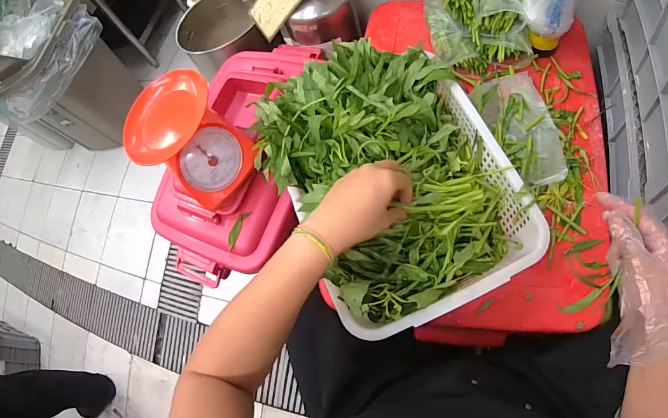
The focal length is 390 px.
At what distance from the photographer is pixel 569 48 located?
0.651 metres

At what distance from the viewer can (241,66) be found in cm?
79.6

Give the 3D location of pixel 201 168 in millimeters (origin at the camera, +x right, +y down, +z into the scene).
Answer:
(-227, -67, 637)

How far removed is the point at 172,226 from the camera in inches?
28.50

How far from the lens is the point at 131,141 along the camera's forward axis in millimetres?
560

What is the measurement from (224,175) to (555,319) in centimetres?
58.7

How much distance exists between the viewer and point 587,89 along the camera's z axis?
2.014 ft

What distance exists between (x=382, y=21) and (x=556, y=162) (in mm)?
482

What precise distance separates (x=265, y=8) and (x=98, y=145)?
1.357 m

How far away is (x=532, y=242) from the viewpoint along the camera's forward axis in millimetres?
486

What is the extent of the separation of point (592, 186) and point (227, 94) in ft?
2.356

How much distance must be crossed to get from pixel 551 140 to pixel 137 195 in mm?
1521

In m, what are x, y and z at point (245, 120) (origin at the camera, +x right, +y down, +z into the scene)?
(-0.182, -0.177, 0.770)

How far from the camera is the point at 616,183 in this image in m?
0.586

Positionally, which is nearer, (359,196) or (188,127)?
(359,196)

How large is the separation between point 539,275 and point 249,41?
828mm

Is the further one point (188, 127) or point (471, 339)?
point (471, 339)

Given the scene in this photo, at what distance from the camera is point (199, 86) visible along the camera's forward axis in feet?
1.791

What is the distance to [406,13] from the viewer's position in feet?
2.561

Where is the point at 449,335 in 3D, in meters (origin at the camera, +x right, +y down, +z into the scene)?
(0.193, 0.217, 0.628)

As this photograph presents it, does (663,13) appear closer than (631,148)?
Yes
